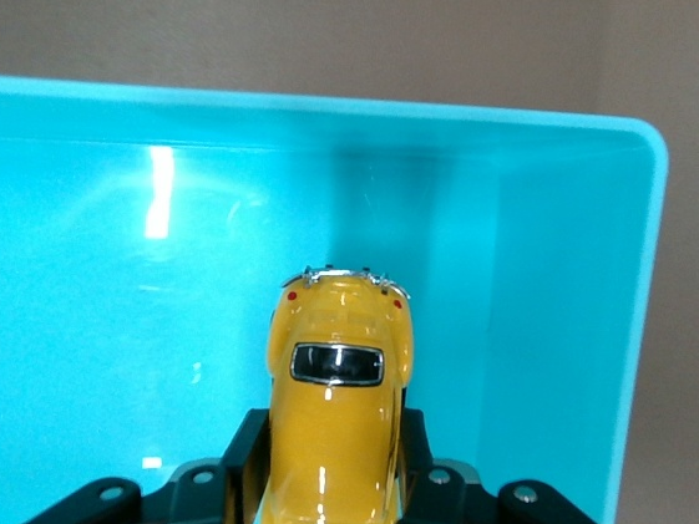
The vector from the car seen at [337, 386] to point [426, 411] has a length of 0.133 m.
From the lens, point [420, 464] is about 0.124 m away.
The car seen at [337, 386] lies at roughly 0.138 m from the camera.
